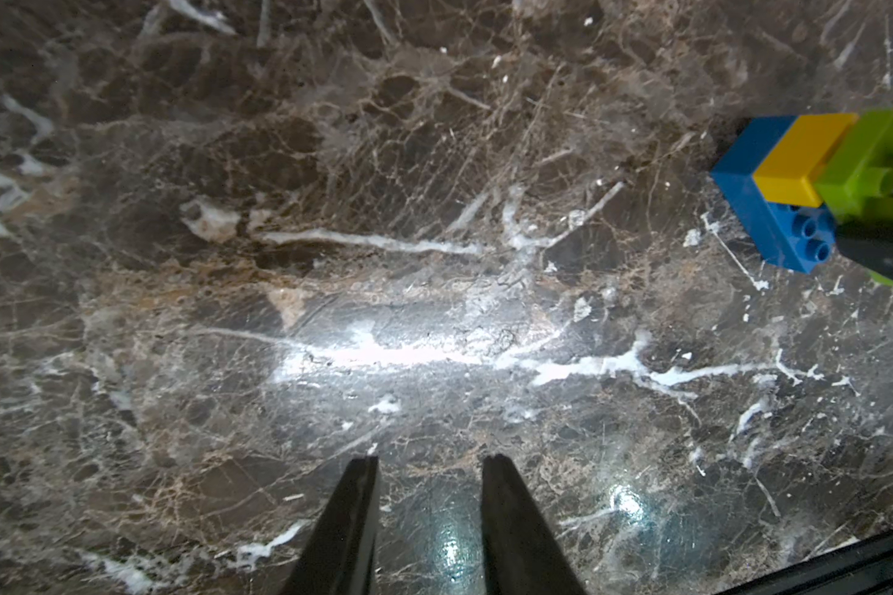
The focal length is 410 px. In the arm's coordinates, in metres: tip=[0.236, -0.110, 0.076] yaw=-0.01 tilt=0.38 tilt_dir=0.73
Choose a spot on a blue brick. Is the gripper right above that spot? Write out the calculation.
Blue brick: at (791, 231)
Spot straight below the gripper: (378, 343)
Gap right in the picture ~ 0.178 m
Gap up in the picture ~ 0.036 m
Picture right, in the arm's axes = (cos(yaw), sin(yaw)) = (cos(-0.01), sin(-0.01)) = (1.000, -0.010)
Picture up, in the arm's axes = (-sin(yaw), cos(yaw)) = (0.010, 1.000)
Move = gap right * picture right + gap up * picture up = 0.178 * (1.000, -0.010) + 0.036 * (0.010, 1.000) = (0.178, 0.034) m
Goal = tip + move = (0.236, -0.110) + (0.178, 0.034) = (0.414, -0.076) m
Distance to move = sqrt(0.178**2 + 0.034**2) = 0.181 m
Lined up (within 0.02 m)? 0.181 >= 0.02, so no
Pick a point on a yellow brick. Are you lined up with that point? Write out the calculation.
Yellow brick: at (786, 172)
Spot straight below the gripper: (378, 343)
Gap right in the picture ~ 0.154 m
Gap up in the picture ~ 0.061 m
Picture right, in the arm's axes = (cos(yaw), sin(yaw)) = (cos(-0.01), sin(-0.01)) = (1.000, -0.010)
Picture up, in the arm's axes = (-sin(yaw), cos(yaw)) = (0.010, 1.000)
Move = gap right * picture right + gap up * picture up = 0.154 * (1.000, -0.010) + 0.061 * (0.010, 1.000) = (0.155, 0.059) m
Goal = tip + move = (0.236, -0.110) + (0.155, 0.059) = (0.391, -0.051) m
Distance to move = sqrt(0.155**2 + 0.059**2) = 0.166 m
Lined up (within 0.02 m)? 0.166 >= 0.02, so no
